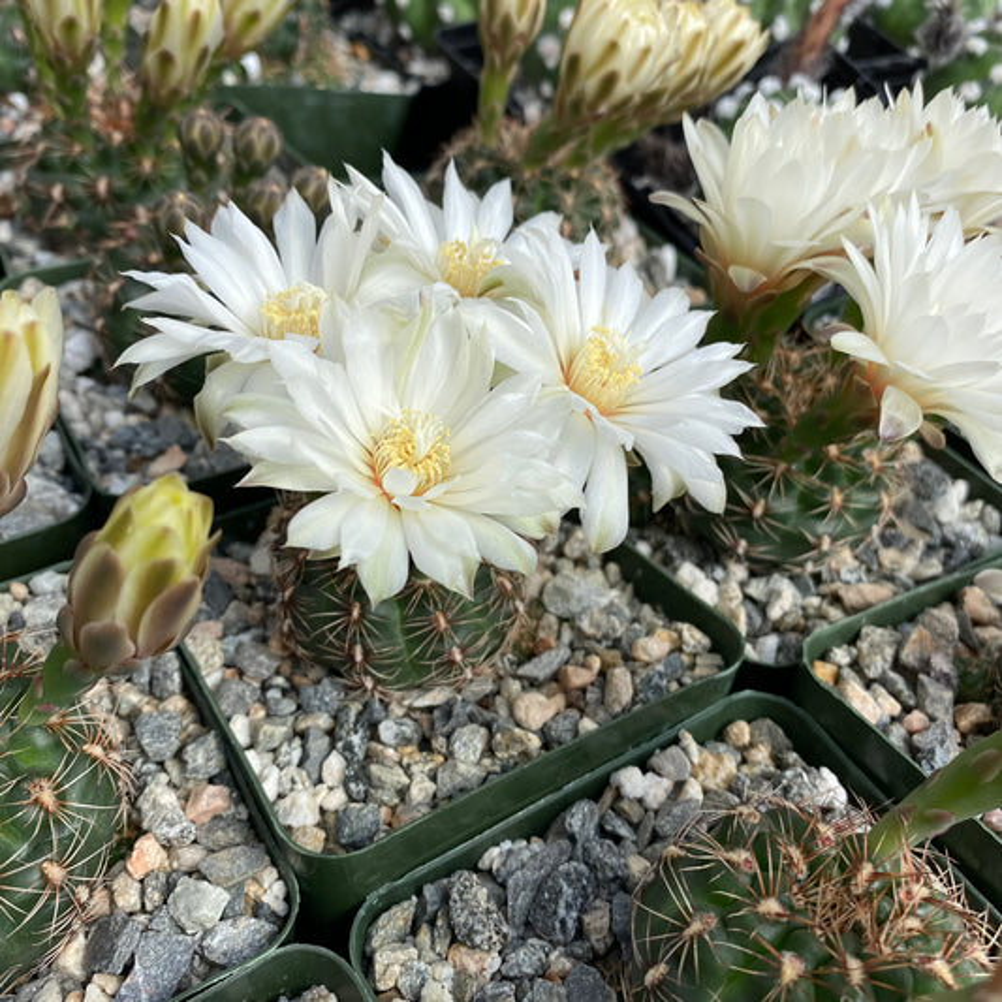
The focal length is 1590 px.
Prompt: Grasp planning: width of the cream colored flower near <407, 454>? Report lengths in centimetres. Answer in a sentence.
Response: The cream colored flower near <407, 454> measures 5.3cm across.

Prompt: How wide do my fingers need to spread to hold the green plastic pot near <506, 788>? Report lengths in centimetres. Answer in a sentence.
Response: In reality, the green plastic pot near <506, 788> is 9.0cm wide.

Prompt: The pale green bud near <138, 576>: how wide? Report lengths in centimetres. Answer in a sentence.
Response: In reality, the pale green bud near <138, 576> is 1.8cm wide.

Prompt: Which one's longer overall, the cluster of white flowers near <440, 378> or the pale green bud near <138, 576>? Answer in a sentence.
Response: Regardless of how they appear in the image, the bigger of the cluster of white flowers near <440, 378> and the pale green bud near <138, 576> is the cluster of white flowers.

